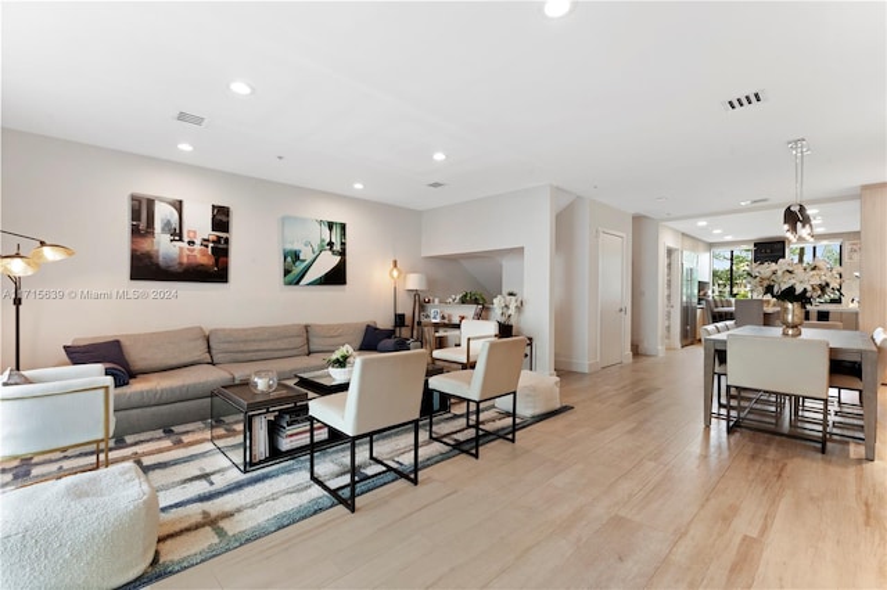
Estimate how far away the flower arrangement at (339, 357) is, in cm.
331.8
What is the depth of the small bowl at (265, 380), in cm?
306.4
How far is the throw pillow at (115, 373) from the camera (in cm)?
334.4
